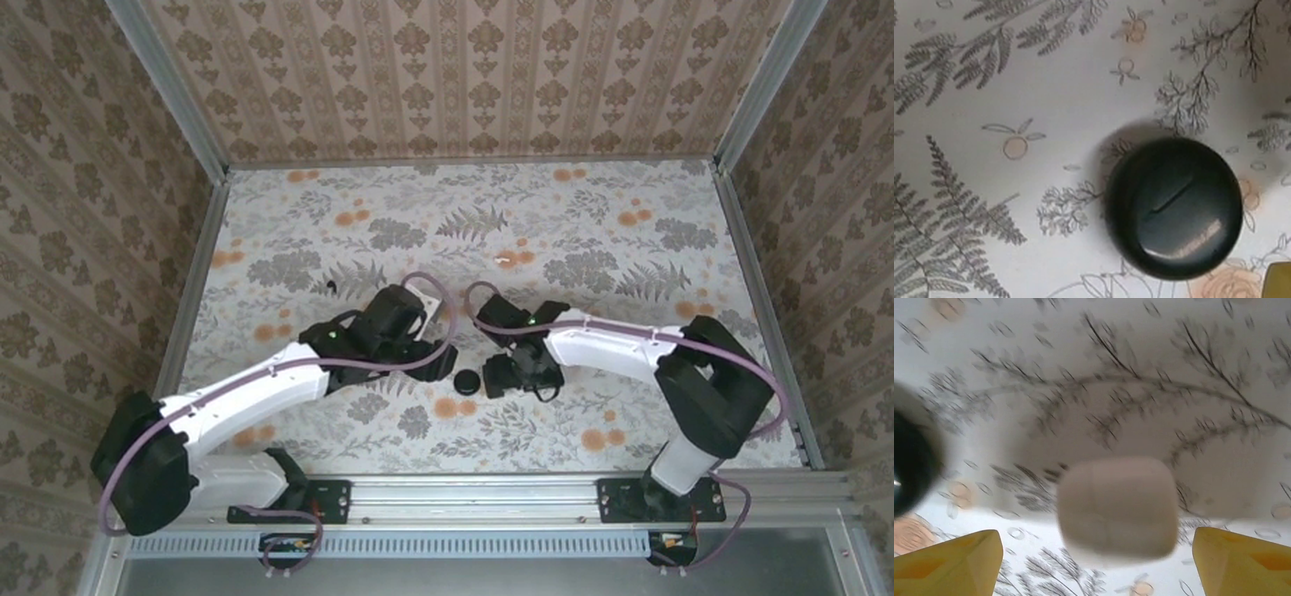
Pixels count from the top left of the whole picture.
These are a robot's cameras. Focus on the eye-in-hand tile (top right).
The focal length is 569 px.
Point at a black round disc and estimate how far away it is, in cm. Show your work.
Position in the image: (1175, 207)
Edges: (1173, 138), (1173, 280)
Span in the image = 280 − 138 = 142 px
True span ≈ 4.7 cm
Depth = focal length × true span / span in the image = 569 × 4.7 / 142 = 18.8 cm
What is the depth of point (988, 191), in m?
0.20
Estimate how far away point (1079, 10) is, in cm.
21.6
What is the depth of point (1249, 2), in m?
0.23
